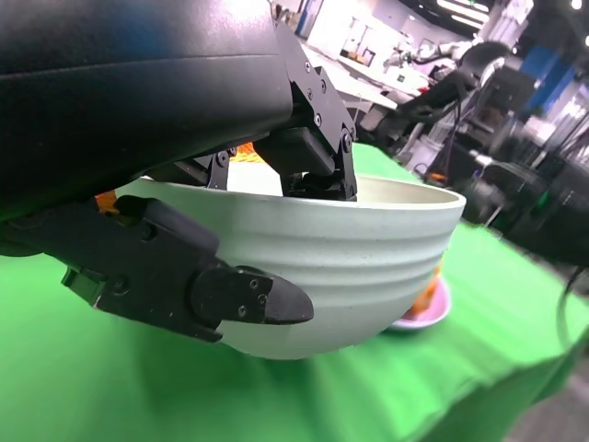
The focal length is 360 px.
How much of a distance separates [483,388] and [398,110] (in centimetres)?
179.3

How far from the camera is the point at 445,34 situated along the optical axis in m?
5.577

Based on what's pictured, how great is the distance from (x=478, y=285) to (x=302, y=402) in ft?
1.232

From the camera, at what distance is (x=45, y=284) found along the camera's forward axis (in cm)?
25.2

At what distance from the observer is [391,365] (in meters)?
0.326

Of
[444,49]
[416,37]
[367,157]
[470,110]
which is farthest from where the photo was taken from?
[416,37]

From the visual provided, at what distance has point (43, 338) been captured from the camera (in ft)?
0.729

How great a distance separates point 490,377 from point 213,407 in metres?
0.289

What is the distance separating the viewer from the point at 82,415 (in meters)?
0.198

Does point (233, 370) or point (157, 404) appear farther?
point (233, 370)

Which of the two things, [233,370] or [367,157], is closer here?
[233,370]

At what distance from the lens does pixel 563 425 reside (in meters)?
1.398

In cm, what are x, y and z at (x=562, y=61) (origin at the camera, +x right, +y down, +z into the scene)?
(379.3, -232.6, 514.1)

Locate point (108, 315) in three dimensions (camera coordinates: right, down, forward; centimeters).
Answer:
(-13.7, 6.6, 25.3)

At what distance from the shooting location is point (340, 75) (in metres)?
1.510

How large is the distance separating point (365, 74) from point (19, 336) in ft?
8.943

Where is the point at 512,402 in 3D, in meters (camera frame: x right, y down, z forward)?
(0.244, 0.209, 0.410)

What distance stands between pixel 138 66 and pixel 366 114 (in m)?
2.123

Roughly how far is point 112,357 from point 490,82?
3.749 meters

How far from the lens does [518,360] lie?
0.412m

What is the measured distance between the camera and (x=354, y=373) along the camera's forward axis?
301mm

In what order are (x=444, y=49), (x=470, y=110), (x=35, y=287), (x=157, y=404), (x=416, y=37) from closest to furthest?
1. (x=157, y=404)
2. (x=35, y=287)
3. (x=444, y=49)
4. (x=470, y=110)
5. (x=416, y=37)
